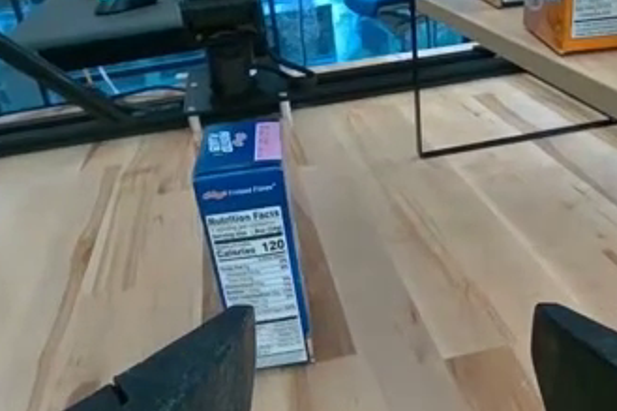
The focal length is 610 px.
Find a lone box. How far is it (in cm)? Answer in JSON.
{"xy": [248, 239], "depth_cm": 29.6}
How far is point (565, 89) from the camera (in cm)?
28.9
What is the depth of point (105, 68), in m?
1.048
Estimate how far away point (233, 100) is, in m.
0.715
